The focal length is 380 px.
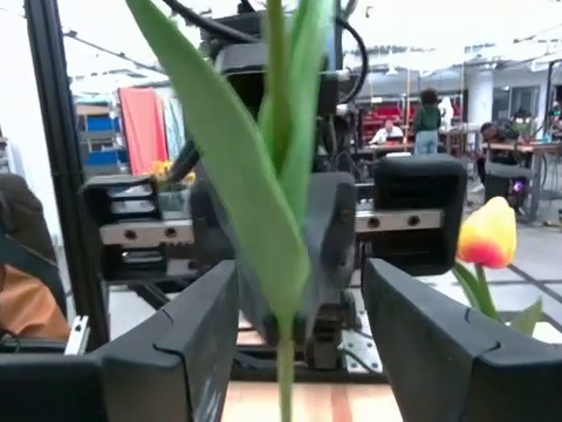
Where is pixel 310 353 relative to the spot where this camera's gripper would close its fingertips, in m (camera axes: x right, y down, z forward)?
(0.039, 0.200, 0.472)

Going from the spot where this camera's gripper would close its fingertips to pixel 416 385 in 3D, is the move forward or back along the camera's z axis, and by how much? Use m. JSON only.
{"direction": "back", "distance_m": 0.033}

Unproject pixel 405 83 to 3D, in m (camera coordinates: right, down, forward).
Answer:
(1.608, -1.644, 4.950)

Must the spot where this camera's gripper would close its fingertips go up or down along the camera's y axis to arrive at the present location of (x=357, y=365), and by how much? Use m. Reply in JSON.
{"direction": "down", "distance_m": 0.216}

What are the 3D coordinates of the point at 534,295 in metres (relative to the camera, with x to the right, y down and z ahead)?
(1.816, 0.610, 2.760)

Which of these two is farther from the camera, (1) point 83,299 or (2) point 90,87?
(2) point 90,87

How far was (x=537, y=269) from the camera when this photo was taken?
319.1 centimetres

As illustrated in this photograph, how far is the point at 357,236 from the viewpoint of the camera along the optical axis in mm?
205

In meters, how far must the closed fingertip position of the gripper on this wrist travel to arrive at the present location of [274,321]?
0.02

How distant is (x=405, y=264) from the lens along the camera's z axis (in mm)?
204

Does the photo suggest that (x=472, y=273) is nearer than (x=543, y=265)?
Yes

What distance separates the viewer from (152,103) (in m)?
4.09

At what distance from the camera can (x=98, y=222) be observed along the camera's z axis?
0.606 ft

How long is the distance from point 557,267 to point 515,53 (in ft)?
9.44

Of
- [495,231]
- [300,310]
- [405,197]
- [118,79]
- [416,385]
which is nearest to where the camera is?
[416,385]

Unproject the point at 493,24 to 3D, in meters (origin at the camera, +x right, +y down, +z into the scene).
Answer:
(2.551, -2.247, 4.614)

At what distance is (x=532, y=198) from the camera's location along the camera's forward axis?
4516mm

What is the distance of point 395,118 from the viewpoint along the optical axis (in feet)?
16.64

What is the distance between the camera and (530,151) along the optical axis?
4.57 m

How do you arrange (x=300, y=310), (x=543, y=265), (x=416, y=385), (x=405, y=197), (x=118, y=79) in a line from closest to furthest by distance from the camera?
(x=416, y=385) → (x=300, y=310) → (x=405, y=197) → (x=543, y=265) → (x=118, y=79)

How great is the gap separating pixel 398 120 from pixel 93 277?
5.03 metres

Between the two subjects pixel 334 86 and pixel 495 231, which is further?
pixel 495 231

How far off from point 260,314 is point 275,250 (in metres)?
0.04

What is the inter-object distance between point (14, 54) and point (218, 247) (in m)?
4.36

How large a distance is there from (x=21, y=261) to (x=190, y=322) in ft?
4.60

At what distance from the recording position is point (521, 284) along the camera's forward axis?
2.93m

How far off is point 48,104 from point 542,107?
5.52m
